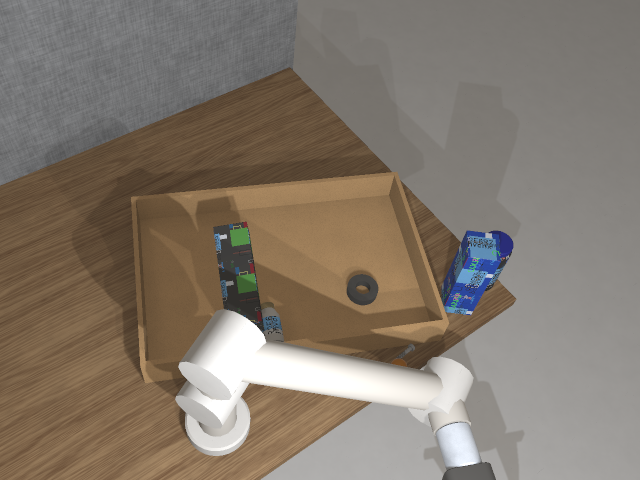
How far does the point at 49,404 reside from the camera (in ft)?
4.139

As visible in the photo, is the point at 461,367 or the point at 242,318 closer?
the point at 242,318

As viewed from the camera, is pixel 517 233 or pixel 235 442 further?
pixel 517 233

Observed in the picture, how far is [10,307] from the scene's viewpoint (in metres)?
1.368

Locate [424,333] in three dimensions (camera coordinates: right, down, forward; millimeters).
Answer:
(211, 189, 1370)

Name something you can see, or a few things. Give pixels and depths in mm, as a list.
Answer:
- bottle (271, 322): 1349 mm

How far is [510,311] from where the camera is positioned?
219.9 centimetres

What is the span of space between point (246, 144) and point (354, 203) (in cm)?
31.4

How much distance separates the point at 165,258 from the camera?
4.807 feet

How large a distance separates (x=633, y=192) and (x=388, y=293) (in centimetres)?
152.6

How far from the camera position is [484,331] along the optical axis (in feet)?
7.046

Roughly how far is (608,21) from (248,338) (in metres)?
2.866

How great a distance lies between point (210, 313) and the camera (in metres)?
1.398

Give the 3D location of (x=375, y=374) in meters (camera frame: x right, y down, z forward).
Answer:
(0.092, 0.222, 1.122)

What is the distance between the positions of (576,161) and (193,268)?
1753 mm

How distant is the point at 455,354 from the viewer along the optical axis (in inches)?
82.33

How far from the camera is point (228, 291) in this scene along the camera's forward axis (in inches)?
51.43

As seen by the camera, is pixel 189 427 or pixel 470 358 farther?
pixel 470 358
